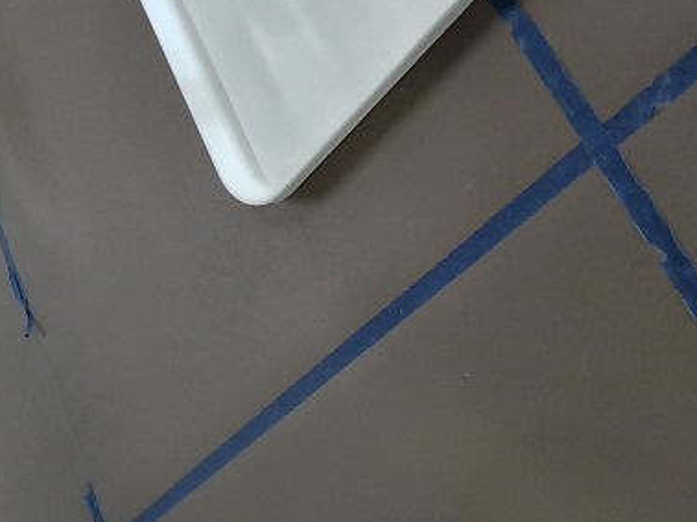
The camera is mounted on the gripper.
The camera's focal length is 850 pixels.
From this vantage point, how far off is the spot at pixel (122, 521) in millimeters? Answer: About 525 mm.
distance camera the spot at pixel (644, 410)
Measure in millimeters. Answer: It's roughly 286 mm from the lens.
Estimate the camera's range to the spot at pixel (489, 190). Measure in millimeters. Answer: Roughly 328 mm from the viewpoint.
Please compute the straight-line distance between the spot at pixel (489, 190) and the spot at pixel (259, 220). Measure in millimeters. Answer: They're about 139 mm apart.
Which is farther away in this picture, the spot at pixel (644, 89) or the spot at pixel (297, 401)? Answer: The spot at pixel (297, 401), it's more distant.
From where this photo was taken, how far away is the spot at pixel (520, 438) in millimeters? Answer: I'd estimate 323 mm.
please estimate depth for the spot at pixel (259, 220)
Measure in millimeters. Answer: That's 425 mm.
